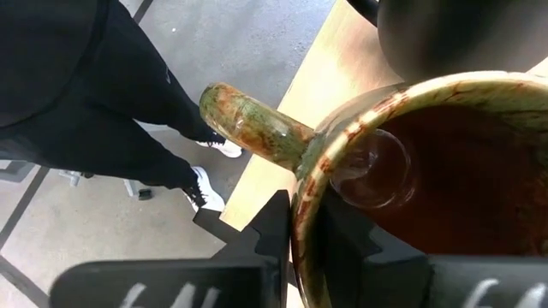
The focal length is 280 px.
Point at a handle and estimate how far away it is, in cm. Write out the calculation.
Pixel: (265, 132)
Edges: (242, 146), (264, 104)
Size in the image = √((264 - 242)² + (146 - 104)²) = 47 px
Actual size ≈ 1.8 cm
Distance = focal length × actual size / size in the image = 280 × 1.8 / 47 = 10.7 cm
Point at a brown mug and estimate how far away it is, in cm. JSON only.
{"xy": [448, 132], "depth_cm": 12.7}
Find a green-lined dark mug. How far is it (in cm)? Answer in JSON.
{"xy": [505, 95], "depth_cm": 8.4}
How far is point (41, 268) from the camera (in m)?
1.271
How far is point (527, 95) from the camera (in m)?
0.081
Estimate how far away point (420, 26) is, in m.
0.141
